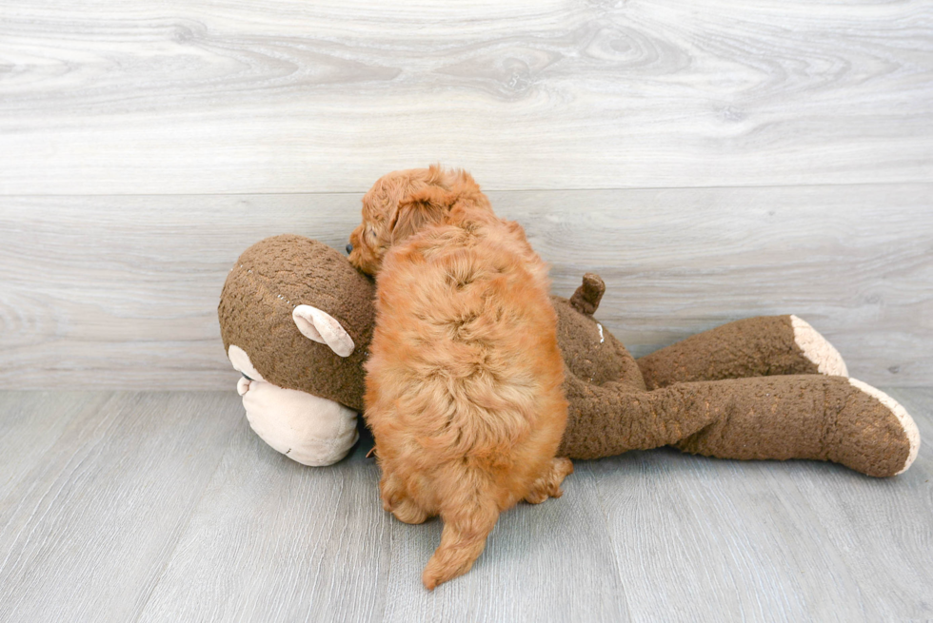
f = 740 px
- straight-line distance the golden brown puppy at 458,360 to point 168,34: 16 inches
- further back: the stuffed animal at 604,382 or the golden brown puppy at 458,360: the stuffed animal
- direct distance the stuffed animal at 604,382–point 56,189: 21 inches
- camera range to point 168,34: 26 inches
- distance camera to point 56,189: 28 inches
